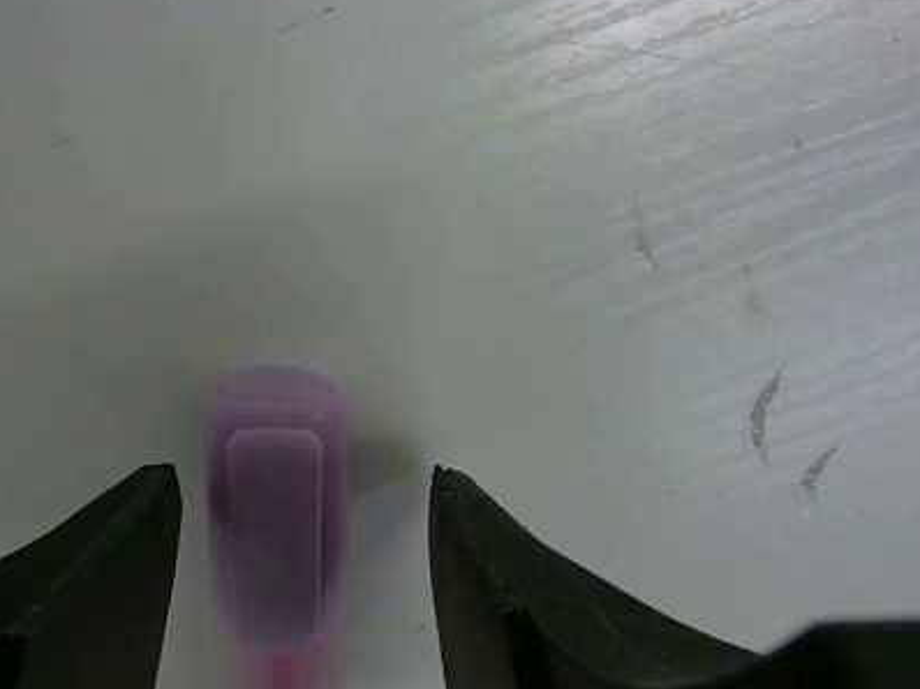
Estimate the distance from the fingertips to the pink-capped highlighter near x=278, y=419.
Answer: 1.4 centimetres.
